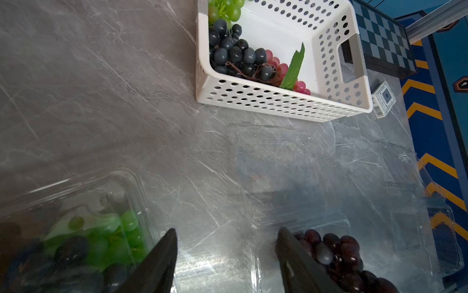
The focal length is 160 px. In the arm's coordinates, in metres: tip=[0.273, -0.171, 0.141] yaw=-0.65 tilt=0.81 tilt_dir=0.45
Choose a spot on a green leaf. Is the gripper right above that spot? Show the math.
Green leaf: pixel (290, 79)
Spot straight below the gripper: (186, 209)
Offset right in the picture ~ 0.117 m
Offset up in the picture ~ 0.159 m
Picture right, in the arm's axes = (cos(yaw), sin(yaw)) = (cos(-0.65), sin(-0.65)) = (0.796, -0.605)
Picture up, in the arm's axes = (-sin(yaw), cos(yaw)) = (0.605, 0.796)
Move = offset right * picture right + offset up * picture up = 0.117 * (0.796, -0.605) + 0.159 * (0.605, 0.796) = (0.189, 0.056) m
Target = tip + move = (0.273, -0.171) + (0.189, 0.056) = (0.462, -0.115) m
Distance to move = sqrt(0.189**2 + 0.056**2) = 0.197 m
Lined up (within 0.02 m)? 0.197 >= 0.02, so no
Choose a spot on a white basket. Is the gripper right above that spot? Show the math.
White basket: pixel (278, 25)
Spot straight below the gripper: (186, 209)
Offset right in the picture ~ 0.164 m
Offset up in the picture ~ 0.324 m
Picture right, in the arm's axes = (cos(yaw), sin(yaw)) = (cos(-0.65), sin(-0.65)) = (0.796, -0.605)
Picture up, in the arm's axes = (-sin(yaw), cos(yaw)) = (0.605, 0.796)
Move = offset right * picture right + offset up * picture up = 0.164 * (0.796, -0.605) + 0.324 * (0.605, 0.796) = (0.327, 0.159) m
Target = tip + move = (0.273, -0.171) + (0.327, 0.159) = (0.600, -0.012) m
Distance to move = sqrt(0.327**2 + 0.159**2) = 0.364 m
Lined up (within 0.02 m)? 0.364 >= 0.02, so no
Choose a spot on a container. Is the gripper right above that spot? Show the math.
Container: pixel (93, 205)
Spot straight below the gripper: (186, 209)
Offset right in the picture ~ -0.096 m
Offset up in the picture ~ 0.009 m
Picture right, in the arm's axes = (cos(yaw), sin(yaw)) = (cos(-0.65), sin(-0.65)) = (0.796, -0.605)
Picture up, in the arm's axes = (-sin(yaw), cos(yaw)) = (0.605, 0.796)
Move = offset right * picture right + offset up * picture up = -0.096 * (0.796, -0.605) + 0.009 * (0.605, 0.796) = (-0.071, 0.065) m
Target = tip + move = (0.273, -0.171) + (-0.071, 0.065) = (0.202, -0.106) m
Distance to move = sqrt((-0.071)**2 + 0.065**2) = 0.096 m
Lined up (within 0.02 m)? 0.096 >= 0.02, so no
